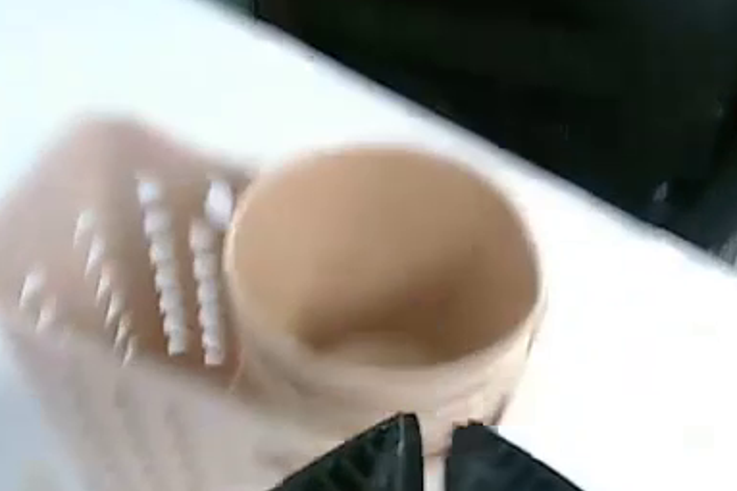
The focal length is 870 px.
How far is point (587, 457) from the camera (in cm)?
39.3
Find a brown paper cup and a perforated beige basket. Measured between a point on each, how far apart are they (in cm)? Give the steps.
Brown paper cup: at (383, 274), depth ≈ 24.8 cm
Perforated beige basket: at (93, 264), depth ≈ 27.4 cm
Difference in the image plane ≈ 9.4 cm
Depth difference = 27.4 − 24.8 = 2.6 cm
Distance = √(difference in the image plane² + depth difference²) = √(9.4² + 2.6²) = 9.8 cm
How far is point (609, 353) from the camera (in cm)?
42.2
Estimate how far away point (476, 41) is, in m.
0.721
